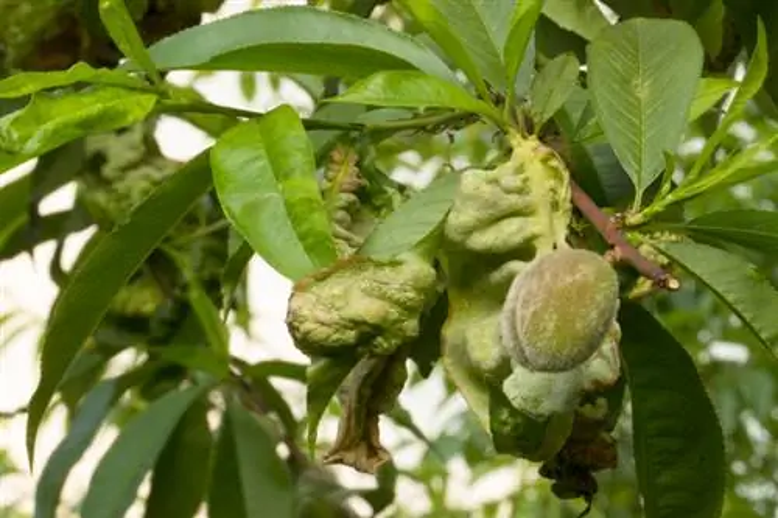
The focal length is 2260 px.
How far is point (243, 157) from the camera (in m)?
0.640
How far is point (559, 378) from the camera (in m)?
0.610
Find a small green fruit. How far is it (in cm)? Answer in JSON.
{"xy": [559, 310], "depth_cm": 58.6}
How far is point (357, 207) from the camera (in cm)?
68.3
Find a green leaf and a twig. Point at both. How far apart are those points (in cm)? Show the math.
Green leaf: at (108, 280), depth ~ 69.1 cm
Twig: at (620, 241), depth ~ 61.2 cm
Offset across the image ~ 14.9 cm
Depth offset = 69.1 - 61.2 = 7.9 cm
Distance = sqrt(offset across the image**2 + depth offset**2) = sqrt(14.9**2 + 7.9**2) = 16.9 cm
